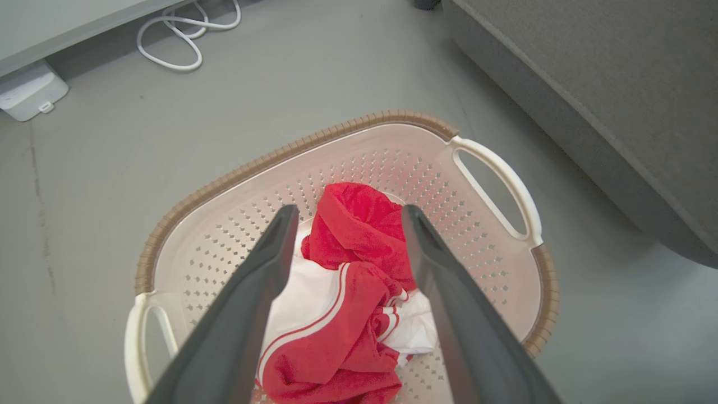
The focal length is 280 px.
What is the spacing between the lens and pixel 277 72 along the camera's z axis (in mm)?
475

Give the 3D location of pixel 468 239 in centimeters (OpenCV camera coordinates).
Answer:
(11.6, 4.9, 29.0)

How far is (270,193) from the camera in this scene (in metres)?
0.28

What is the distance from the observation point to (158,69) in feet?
1.54

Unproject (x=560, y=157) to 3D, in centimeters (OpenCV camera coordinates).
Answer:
(32.0, -5.8, 42.7)

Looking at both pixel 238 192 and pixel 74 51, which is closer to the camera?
pixel 238 192

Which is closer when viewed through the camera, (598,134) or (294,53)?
(598,134)

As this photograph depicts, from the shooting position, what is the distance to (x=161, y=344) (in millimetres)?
312

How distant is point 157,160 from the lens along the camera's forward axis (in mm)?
408

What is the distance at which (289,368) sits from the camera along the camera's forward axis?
21.3 centimetres

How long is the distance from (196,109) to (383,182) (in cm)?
33.7

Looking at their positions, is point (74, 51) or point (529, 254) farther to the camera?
point (74, 51)

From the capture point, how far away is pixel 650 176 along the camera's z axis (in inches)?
11.40

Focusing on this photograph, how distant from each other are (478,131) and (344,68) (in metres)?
0.26

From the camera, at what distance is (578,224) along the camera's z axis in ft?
1.27

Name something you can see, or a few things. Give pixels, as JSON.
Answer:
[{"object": "white power box", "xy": [28, 90]}]

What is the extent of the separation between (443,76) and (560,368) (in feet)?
1.52

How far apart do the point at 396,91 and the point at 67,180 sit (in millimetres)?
536
